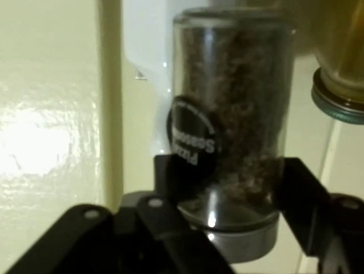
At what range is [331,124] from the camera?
0.271 meters

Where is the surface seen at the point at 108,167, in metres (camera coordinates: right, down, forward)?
(-0.047, 0.020, 0.264)

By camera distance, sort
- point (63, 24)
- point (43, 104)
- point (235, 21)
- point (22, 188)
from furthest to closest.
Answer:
point (22, 188)
point (43, 104)
point (63, 24)
point (235, 21)

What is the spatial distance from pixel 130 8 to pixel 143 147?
108 mm

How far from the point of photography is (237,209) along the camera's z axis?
0.478ft

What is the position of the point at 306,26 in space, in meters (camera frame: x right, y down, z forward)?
(0.069, -0.062, 0.242)

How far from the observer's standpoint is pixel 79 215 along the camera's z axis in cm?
11.4

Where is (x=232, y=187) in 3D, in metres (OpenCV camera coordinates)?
(0.017, 0.017, 0.143)

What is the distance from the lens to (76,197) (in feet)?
0.881

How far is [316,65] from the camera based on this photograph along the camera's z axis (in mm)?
253

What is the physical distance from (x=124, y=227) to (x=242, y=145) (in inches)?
1.85

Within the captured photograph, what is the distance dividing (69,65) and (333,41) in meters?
0.135

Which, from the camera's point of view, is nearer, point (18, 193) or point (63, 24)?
point (63, 24)

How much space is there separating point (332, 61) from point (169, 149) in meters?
0.089

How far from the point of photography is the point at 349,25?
0.191 meters

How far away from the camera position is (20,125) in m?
0.244

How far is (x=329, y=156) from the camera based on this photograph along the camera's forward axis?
28.2 centimetres

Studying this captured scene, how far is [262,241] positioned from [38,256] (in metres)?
0.083

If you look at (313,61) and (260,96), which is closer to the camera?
(260,96)

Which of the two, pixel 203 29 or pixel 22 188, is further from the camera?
pixel 22 188

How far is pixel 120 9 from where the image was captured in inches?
8.69

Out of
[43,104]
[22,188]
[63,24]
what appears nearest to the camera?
[63,24]

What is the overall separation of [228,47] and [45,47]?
0.131 m
